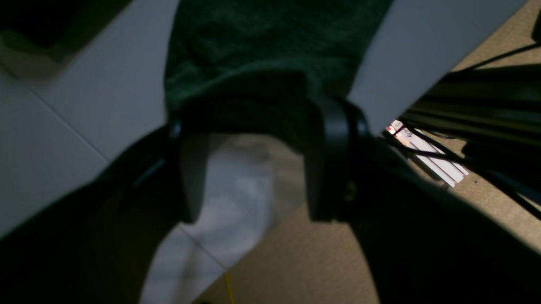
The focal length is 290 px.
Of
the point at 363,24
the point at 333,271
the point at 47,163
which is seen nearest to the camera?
the point at 363,24

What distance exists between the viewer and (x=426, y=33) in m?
0.15

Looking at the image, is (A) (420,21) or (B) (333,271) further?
(B) (333,271)

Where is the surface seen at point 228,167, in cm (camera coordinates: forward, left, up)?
(17.1, 2.5, -0.9)

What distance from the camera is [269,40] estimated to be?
5.98 inches

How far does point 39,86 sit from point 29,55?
0.02m

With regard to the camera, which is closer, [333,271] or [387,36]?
[387,36]

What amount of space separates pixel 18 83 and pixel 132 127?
0.08 metres

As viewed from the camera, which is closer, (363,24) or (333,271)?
(363,24)

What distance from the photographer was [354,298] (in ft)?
3.46

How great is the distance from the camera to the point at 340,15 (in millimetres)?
147

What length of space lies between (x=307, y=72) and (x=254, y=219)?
91 mm

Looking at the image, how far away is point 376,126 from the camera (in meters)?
0.16

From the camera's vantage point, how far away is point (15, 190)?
189 mm

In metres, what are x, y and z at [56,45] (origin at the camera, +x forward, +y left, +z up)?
(0.166, 0.125, 0.063)

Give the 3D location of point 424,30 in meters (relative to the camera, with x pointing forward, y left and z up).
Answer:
(0.147, -0.078, 0.062)

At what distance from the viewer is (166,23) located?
0.517 ft

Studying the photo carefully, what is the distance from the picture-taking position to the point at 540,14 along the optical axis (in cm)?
77.0

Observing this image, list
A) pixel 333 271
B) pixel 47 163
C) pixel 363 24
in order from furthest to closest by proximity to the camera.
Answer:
pixel 333 271 > pixel 47 163 > pixel 363 24

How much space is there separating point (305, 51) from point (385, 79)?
0.04m

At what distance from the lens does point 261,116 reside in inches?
6.12

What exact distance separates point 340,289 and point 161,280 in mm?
1001

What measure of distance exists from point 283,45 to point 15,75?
0.17 meters
